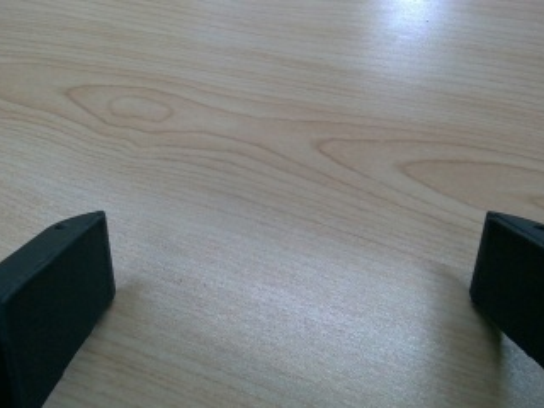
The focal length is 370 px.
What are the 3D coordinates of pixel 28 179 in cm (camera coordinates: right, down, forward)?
(-8.0, -0.8, 11.7)

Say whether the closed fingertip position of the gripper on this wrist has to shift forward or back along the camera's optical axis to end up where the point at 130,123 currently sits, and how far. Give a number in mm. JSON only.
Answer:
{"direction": "forward", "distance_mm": 19}

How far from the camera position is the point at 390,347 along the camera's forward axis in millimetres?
91

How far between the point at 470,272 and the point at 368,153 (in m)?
0.048

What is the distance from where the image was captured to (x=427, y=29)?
16.8cm

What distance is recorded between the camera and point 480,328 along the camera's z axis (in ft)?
0.308

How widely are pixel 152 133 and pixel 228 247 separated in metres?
0.054

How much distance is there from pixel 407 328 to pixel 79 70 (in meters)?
0.152

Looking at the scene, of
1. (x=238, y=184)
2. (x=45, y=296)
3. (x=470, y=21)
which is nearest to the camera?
(x=45, y=296)

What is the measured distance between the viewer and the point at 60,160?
12.2 cm

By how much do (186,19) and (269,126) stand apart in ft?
0.262

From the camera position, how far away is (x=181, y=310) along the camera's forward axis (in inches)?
3.73

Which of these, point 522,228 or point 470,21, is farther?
point 470,21

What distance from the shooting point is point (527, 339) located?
7.2cm

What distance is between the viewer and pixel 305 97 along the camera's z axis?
5.55 inches

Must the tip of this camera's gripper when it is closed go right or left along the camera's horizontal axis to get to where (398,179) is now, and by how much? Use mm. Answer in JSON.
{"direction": "right", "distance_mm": 36}

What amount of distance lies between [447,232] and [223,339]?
0.231ft

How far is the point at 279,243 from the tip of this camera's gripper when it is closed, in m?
0.009

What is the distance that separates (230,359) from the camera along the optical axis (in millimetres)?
88

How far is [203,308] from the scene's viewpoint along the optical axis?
0.312 feet

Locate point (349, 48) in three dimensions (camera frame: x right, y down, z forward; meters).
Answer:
(0.033, -0.067, 0.159)

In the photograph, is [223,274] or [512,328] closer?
[512,328]

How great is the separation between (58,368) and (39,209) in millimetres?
62

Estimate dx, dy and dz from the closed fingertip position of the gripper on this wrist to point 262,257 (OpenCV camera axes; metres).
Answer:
(-0.007, 0.009, -0.009)

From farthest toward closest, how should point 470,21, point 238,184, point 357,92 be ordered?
point 470,21
point 357,92
point 238,184

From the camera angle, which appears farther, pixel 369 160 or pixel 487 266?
pixel 369 160

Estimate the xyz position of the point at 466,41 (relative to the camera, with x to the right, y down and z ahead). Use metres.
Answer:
(0.085, -0.071, 0.164)
